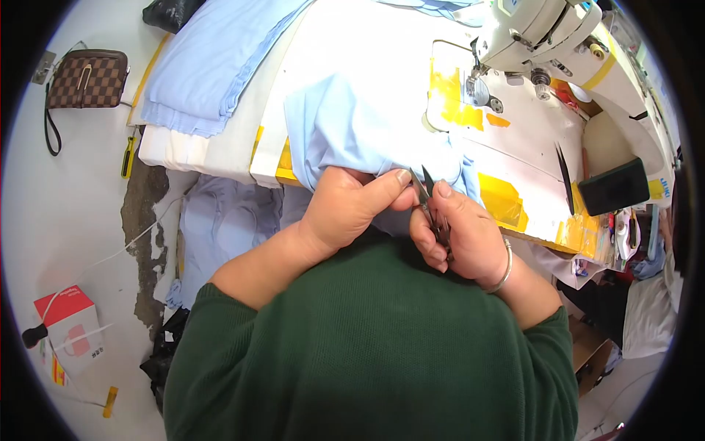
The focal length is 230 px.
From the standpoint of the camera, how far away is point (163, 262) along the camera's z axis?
1.838ft

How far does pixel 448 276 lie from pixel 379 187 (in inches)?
4.70

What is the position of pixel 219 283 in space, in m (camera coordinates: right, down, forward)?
(-0.163, 0.082, 0.250)

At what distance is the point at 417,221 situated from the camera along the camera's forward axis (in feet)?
0.67

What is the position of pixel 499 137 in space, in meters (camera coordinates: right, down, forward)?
(0.220, -0.118, 0.253)

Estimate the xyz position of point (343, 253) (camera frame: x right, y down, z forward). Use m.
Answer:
(-0.003, 0.038, 0.247)

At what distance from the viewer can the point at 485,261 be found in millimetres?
167

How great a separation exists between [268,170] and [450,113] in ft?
0.84

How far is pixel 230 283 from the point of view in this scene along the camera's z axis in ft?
0.80

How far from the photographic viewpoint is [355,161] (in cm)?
18.6

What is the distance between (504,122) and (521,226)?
155 mm

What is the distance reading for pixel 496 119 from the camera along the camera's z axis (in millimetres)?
252

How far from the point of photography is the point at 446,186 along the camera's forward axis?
0.563 ft

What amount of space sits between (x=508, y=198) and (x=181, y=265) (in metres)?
0.89

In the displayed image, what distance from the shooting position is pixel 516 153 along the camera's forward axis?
0.830ft

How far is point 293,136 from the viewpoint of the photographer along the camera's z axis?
270mm
